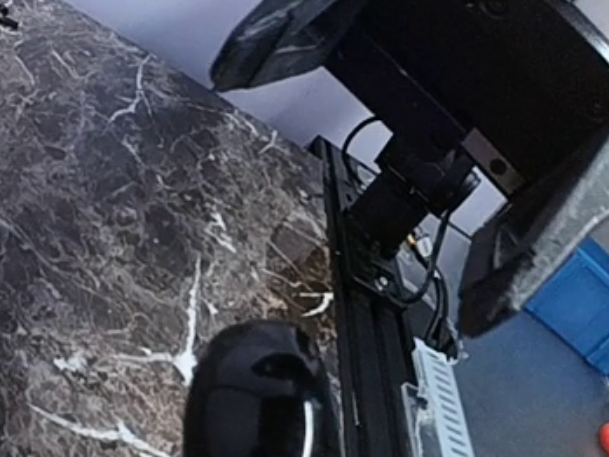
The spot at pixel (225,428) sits seventy-one millimetres from the camera.
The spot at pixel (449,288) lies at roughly six hundred forty-eight millimetres from the camera.
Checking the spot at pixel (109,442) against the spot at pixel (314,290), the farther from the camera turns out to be the spot at pixel (314,290).
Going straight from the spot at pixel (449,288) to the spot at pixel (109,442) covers four hundred seventy millimetres.
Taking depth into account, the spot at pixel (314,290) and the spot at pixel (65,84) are two hundred sixty-eight millimetres apart.
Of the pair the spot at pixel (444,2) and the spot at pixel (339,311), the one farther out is the spot at pixel (339,311).
